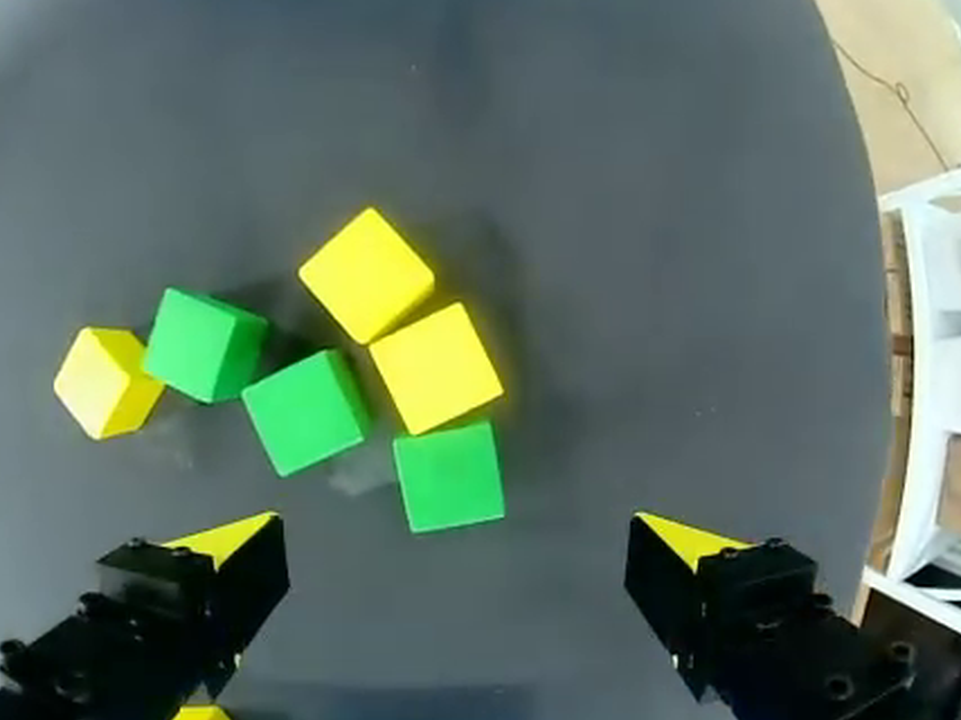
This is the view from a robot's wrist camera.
Operator: Judging by the image, how wide do you think the green cube @ <451, 484> is? Tell me briefly.
Robot: Just about 1.1 in.
Operator: Camera distance of the yellow cube @ <365, 275>? Tell me briefly.
Robot: Depth: 5.2 in.
Operator: narrower than 0.5 in, the yellow cube @ <365, 275>?
Robot: no
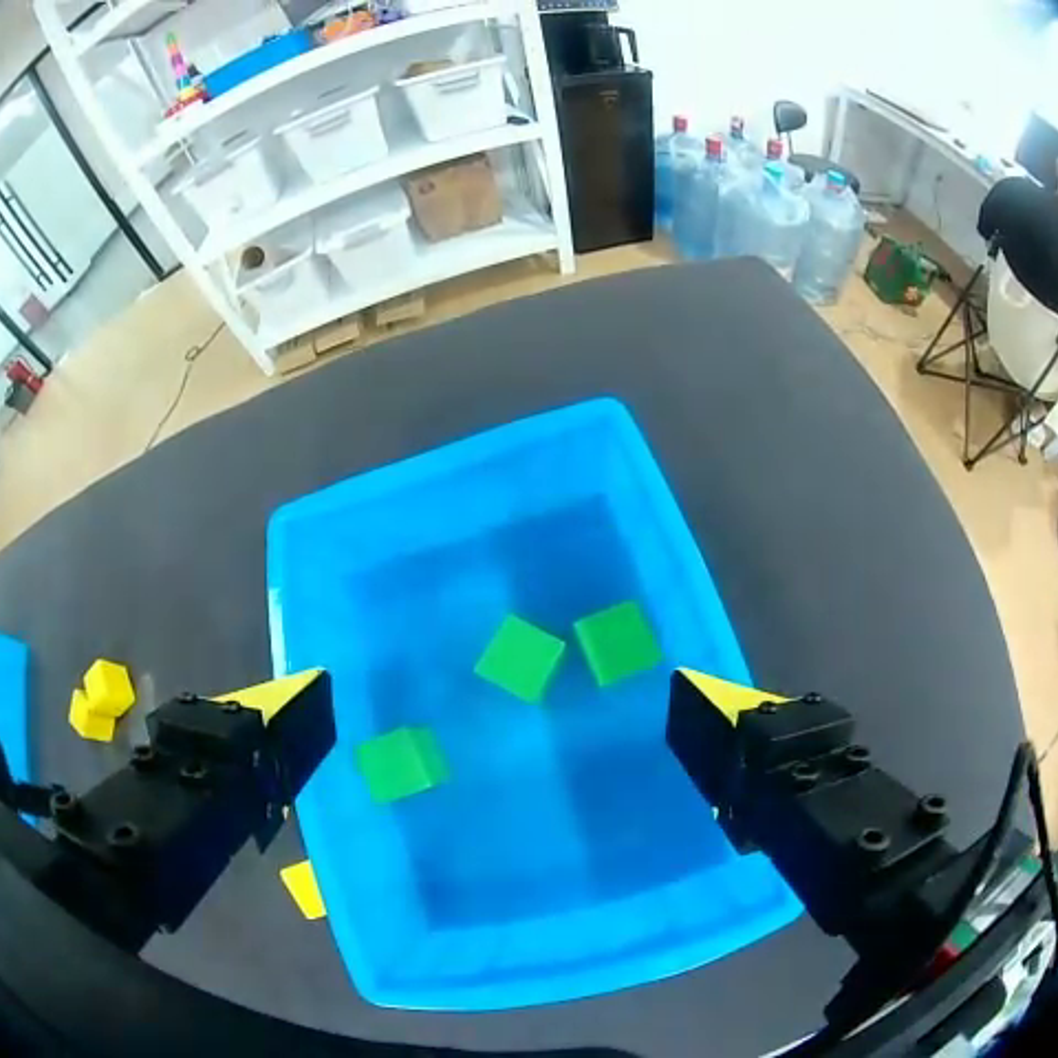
Operator: Camera distance of the green cube @ <519, 662>? Tell me briefly.
Robot: Depth: 7.4 in.
